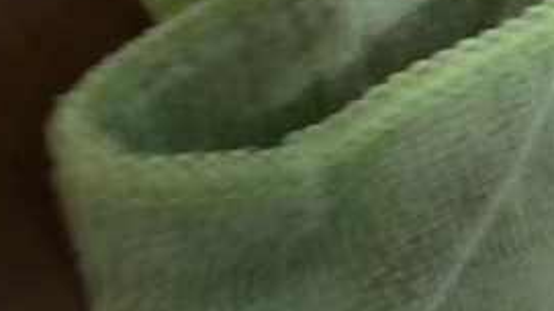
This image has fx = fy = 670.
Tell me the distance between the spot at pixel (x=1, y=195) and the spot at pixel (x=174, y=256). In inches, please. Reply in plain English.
The actual distance between the spot at pixel (x=1, y=195) and the spot at pixel (x=174, y=256) is close to 1.2 inches.
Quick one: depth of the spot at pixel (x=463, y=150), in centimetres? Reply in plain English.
Relative to the camera, the spot at pixel (x=463, y=150) sits at a depth of 8.4 centimetres.
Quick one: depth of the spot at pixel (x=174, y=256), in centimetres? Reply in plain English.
Along the camera's viewing axis, the spot at pixel (x=174, y=256) is 7.2 centimetres out.
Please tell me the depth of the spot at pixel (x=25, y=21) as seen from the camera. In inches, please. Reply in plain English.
The spot at pixel (x=25, y=21) has a depth from the camera of 3.4 inches.
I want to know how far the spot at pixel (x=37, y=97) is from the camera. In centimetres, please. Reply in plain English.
Seen from the camera, the spot at pixel (x=37, y=97) lies at a depth of 9.1 centimetres.
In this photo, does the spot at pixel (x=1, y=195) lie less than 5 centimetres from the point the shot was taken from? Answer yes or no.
No.
